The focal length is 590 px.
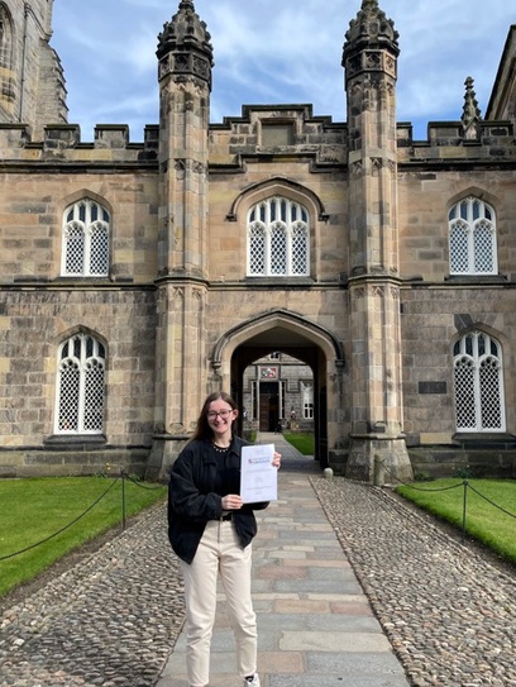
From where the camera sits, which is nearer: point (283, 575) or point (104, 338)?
point (283, 575)

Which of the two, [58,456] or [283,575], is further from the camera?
[58,456]

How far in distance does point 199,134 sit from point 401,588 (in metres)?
12.6

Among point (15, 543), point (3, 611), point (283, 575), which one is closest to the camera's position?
point (3, 611)

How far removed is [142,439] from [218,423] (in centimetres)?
1159

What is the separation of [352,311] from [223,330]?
3.34 metres

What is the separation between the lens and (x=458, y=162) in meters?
15.6

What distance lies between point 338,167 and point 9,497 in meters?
11.2

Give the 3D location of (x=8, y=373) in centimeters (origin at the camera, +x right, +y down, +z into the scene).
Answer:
(-637, 77, 1519)

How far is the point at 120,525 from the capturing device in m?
9.34

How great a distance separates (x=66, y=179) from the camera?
52.3 feet

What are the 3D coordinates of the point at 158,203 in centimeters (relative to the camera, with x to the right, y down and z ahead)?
(-261, -370, 1568)

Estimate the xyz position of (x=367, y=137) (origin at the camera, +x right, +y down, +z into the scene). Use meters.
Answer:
(2.79, -5.25, 15.06)

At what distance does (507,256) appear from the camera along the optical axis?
15375 mm

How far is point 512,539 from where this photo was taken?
25.8ft

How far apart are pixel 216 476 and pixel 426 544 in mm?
5240

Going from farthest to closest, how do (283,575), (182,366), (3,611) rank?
(182,366) → (283,575) → (3,611)

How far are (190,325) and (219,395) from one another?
422 inches

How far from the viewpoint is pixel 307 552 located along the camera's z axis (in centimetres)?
747

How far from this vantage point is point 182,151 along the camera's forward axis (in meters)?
15.1

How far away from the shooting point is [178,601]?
5.66 meters

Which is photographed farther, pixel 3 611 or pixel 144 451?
pixel 144 451

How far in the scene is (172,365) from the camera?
14312 millimetres
